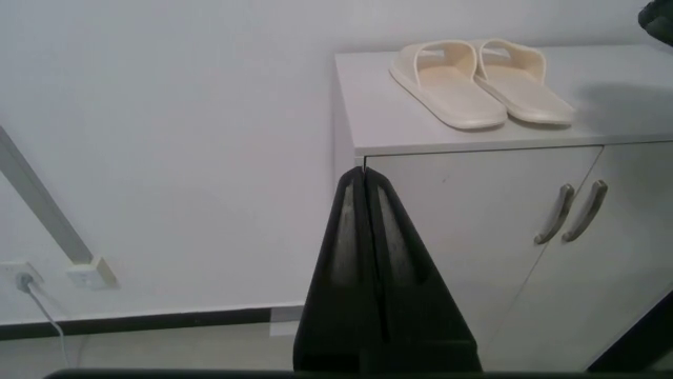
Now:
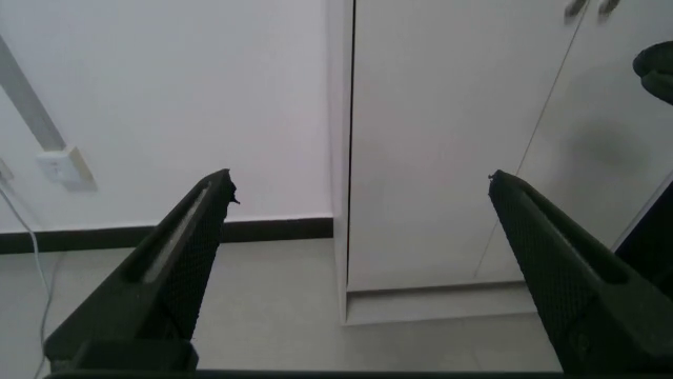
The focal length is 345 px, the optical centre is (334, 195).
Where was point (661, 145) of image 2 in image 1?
[619, 302]
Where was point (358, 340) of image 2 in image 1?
out of view
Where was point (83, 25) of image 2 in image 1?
[112, 174]
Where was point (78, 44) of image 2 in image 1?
[107, 188]
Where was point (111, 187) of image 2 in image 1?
[133, 286]
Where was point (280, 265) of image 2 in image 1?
[287, 346]
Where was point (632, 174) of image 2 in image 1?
[595, 318]
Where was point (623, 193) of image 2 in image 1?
[588, 328]
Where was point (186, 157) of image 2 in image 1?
[202, 263]
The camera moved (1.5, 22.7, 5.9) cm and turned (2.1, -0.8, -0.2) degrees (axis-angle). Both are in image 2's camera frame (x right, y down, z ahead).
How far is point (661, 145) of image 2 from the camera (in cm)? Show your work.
Match in image 1: (619, 302)
Lens distortion: small
Without the rotation = (619, 302) rotated by (-2.1, 0.8, 0.2) degrees = (630, 318)
Shift in y = 318 − 145 = 173 px
Pixels from centre = 318 − 195 = 123 px
Depth = (focal length × move down − pixels from centre × move ahead) / shift = (345 × 22.7 − 123 × 5.9) / 173 = (7831.5 − 725.7) / 173 = 7105.8 / 173 = 41.1 cm
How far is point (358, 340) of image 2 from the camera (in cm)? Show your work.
Match in image 1: out of view, so can't triangulate
Depth by eye ≈ 60.8 cm
